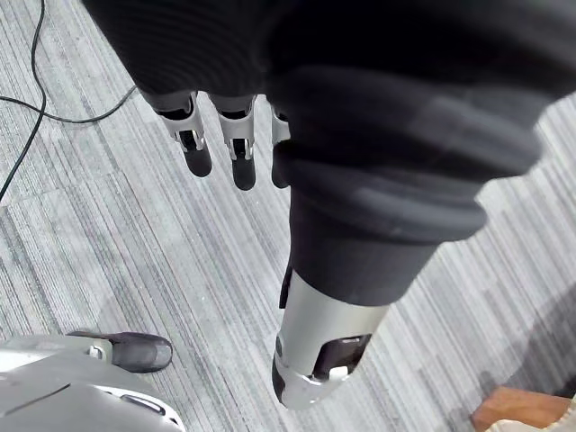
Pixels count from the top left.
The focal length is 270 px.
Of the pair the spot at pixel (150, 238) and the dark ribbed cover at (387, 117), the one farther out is the spot at pixel (150, 238).
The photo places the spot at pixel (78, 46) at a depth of 23.4 inches.
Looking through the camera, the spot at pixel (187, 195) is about 23.3 inches away.
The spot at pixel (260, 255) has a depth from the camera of 23.8 inches.
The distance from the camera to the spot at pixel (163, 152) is 23.6 inches.
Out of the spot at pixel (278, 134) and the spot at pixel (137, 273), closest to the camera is the spot at pixel (278, 134).
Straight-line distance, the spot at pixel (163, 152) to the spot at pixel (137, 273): 10.3 inches.
